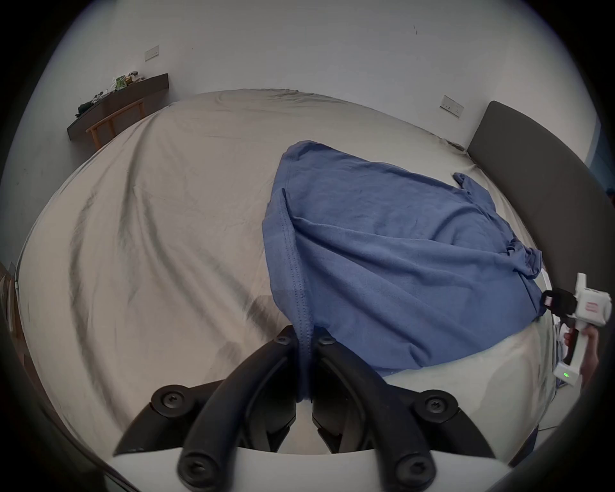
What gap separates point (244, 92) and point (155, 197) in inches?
40.35

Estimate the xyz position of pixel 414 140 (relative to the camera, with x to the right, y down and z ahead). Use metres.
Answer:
(0.433, -0.431, 0.576)

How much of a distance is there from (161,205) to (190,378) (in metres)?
0.22

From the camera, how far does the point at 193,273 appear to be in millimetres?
157

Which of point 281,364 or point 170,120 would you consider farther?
point 170,120

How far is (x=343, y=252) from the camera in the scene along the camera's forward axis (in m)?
0.19

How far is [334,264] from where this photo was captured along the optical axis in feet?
0.57

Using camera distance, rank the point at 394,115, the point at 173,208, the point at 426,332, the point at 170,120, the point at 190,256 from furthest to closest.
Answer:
the point at 394,115 > the point at 170,120 > the point at 173,208 > the point at 190,256 > the point at 426,332

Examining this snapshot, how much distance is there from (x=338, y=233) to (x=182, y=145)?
39.9 centimetres

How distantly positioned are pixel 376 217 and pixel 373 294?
113mm

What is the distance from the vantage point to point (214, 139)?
32.6cm

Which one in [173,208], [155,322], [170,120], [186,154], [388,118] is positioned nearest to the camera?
[155,322]

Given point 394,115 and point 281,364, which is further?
point 394,115

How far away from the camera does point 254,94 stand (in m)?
0.71

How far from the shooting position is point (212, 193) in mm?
225

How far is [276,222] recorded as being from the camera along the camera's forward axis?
0.614 ft

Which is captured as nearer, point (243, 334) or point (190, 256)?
point (243, 334)

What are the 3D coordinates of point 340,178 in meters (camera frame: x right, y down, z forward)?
(0.053, -0.109, 0.274)

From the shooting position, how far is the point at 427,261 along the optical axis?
0.20 m

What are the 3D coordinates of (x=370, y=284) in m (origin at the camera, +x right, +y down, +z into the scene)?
(0.060, 0.036, 0.166)

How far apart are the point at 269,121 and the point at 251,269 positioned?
0.45 meters

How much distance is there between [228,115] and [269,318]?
0.60 meters

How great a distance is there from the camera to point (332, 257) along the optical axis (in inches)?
7.12
